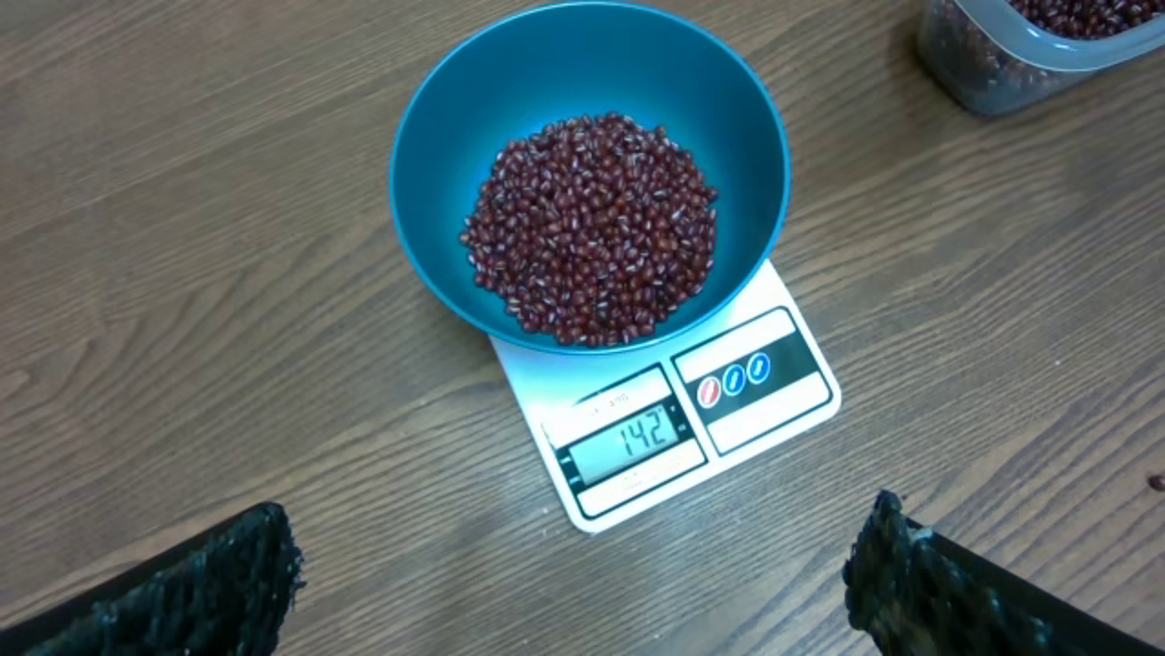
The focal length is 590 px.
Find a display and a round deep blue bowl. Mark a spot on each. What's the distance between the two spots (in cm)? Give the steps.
Display: pixel (641, 436), depth ≈ 29.6 cm
Round deep blue bowl: pixel (579, 57), depth ≈ 29.2 cm
Difference in the image plane ≈ 19.1 cm
Depth difference = 29.6 − 29.2 = 0.4 cm
Total distance = √(difference in the image plane² + depth difference²) = √(19.1² + 0.4²) = 19.1 cm
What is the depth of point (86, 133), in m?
0.382
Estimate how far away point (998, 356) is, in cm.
32.0
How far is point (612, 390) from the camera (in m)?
0.301
